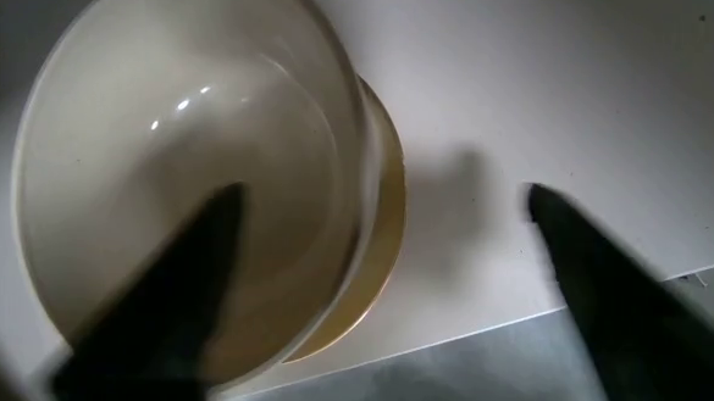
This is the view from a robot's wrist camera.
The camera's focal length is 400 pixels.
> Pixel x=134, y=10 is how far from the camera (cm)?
13.1
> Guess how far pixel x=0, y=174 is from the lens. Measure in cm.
23.4
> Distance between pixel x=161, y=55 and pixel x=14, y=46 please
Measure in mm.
170
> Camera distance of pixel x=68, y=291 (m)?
0.129
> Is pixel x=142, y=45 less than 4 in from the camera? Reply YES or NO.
NO
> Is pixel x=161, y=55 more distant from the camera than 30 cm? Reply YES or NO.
NO
